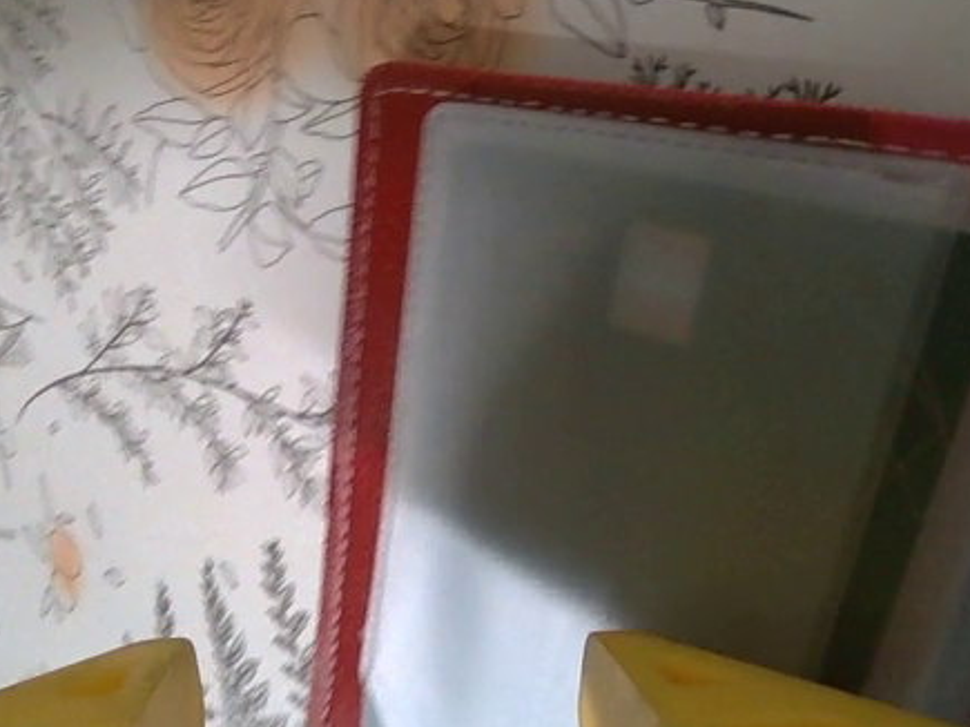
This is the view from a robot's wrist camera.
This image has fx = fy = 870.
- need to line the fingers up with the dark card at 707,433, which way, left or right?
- right
